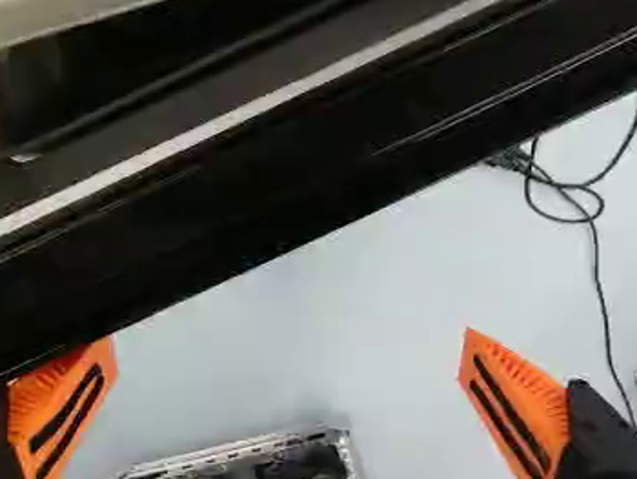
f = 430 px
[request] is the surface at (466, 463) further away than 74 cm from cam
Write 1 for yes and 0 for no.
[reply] 1
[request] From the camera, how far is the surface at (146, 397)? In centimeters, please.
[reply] Depth: 93.9 cm.
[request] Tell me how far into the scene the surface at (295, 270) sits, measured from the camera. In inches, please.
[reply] 37.0 in from the camera.
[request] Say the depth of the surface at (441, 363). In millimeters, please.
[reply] Roughly 1032 mm from the viewpoint.
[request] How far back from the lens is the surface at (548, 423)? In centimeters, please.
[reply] 12.9 cm or so.
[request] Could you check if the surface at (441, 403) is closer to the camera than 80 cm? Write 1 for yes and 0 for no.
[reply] 0
